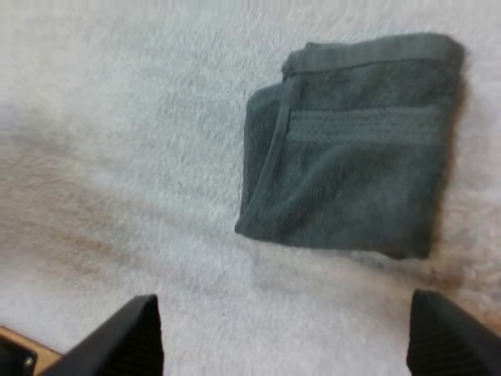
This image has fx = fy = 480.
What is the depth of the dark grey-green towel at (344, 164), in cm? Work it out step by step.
Real span ≈ 13.4 cm
Edges: (335, 248), (359, 43)
Span in the image = √((359 − 335)² + (248 − 43)²) = 206 px
Depth = focal length × real span ÷ span in the image = 480 × 13.4 ÷ 206 = 31.2 cm
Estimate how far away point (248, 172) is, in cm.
34.5
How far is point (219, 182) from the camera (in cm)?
37.8
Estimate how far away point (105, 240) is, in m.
0.423
